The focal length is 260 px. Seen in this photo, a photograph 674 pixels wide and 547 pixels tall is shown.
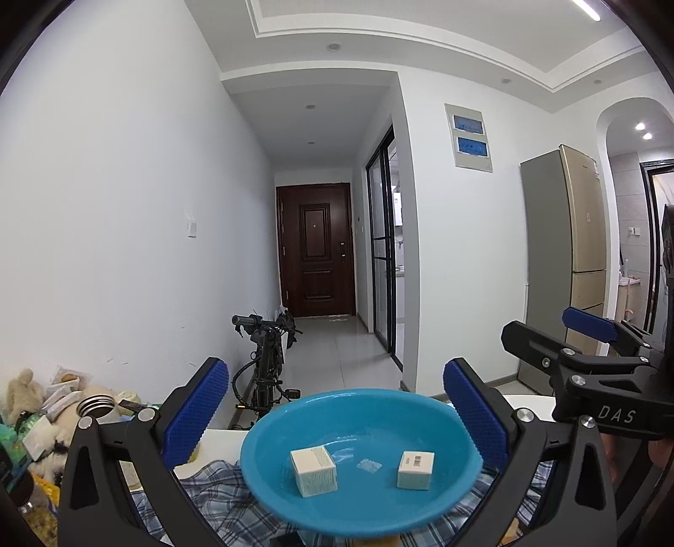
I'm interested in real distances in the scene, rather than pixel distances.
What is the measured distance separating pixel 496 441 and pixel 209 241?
1.60 metres

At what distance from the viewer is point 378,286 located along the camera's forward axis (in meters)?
3.11

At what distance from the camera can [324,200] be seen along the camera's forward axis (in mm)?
4037

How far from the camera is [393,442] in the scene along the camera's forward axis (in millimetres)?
413

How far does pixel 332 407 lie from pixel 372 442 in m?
0.10

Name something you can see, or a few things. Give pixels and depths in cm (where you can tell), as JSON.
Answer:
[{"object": "blue plastic bowl", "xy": [358, 394], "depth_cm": 47.4}, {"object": "plaid cloth", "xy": [219, 484], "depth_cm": 29.0}, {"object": "metal flask", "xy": [95, 406]}]

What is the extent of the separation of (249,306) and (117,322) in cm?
167.1

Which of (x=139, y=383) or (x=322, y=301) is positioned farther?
(x=322, y=301)

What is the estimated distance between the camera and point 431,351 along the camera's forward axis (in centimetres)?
161.2

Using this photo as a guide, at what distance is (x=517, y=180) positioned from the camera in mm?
1485

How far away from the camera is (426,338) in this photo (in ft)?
5.24

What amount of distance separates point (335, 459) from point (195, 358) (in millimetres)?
1014

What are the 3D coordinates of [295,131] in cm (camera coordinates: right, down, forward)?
(-45.8, -171.2, 251.8)

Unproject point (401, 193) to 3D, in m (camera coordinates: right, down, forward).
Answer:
(0.455, -0.638, 1.702)

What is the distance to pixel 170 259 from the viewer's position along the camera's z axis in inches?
37.63

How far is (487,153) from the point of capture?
1446 millimetres

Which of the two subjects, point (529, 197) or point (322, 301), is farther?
point (322, 301)

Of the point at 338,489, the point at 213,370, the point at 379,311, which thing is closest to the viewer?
the point at 213,370
